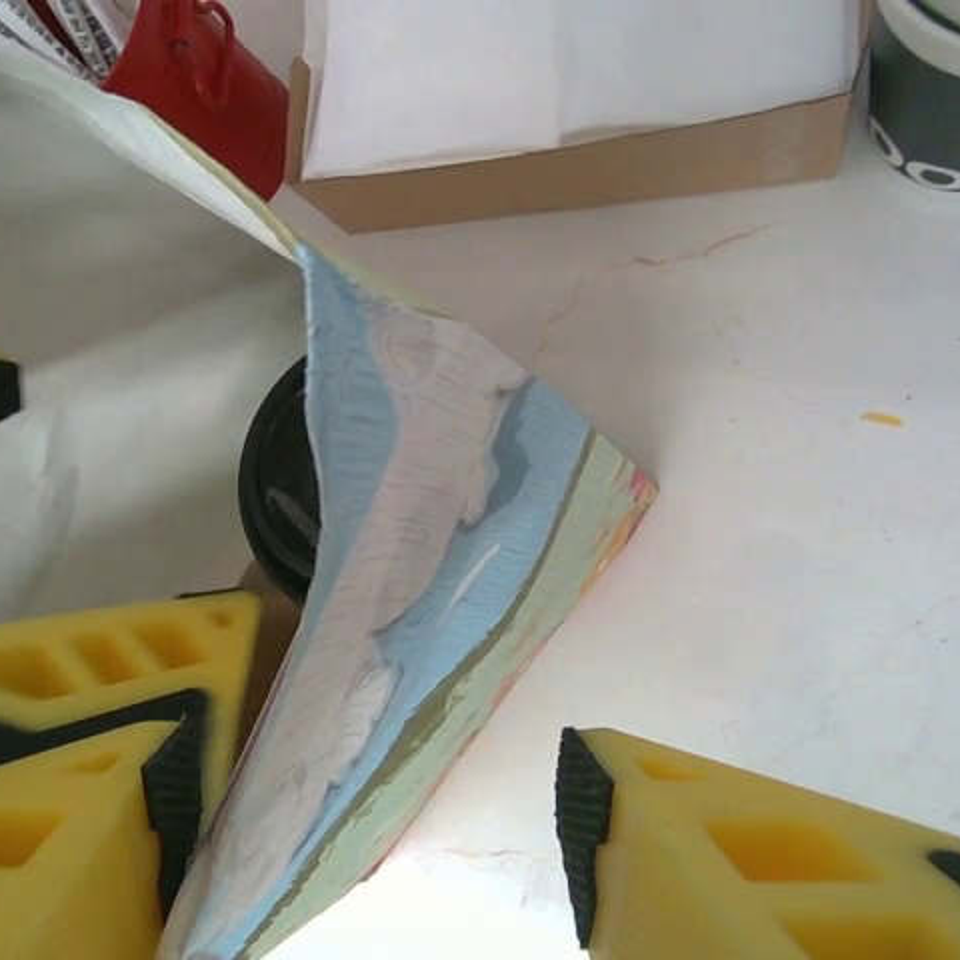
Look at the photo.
How far forward, along the gripper's axis, is the cardboard box located at (571, 171) from the tips of the jaws (inches)? Digits only.
Answer:
10.0
How far forward, along the gripper's axis, is the dark-banded cup located at (943, 111) from the tips of the jaws (inches)? Digits only.
Answer:
6.8
How far forward, along the gripper's axis, is the red holder located at (203, 81) from the tips of the jaws (inches)? Digits only.
Answer:
11.7
Lateral shift needed to align the end effector with the dark-banded cup located at (943, 111) (inches)?
Answer:
right by 6.2
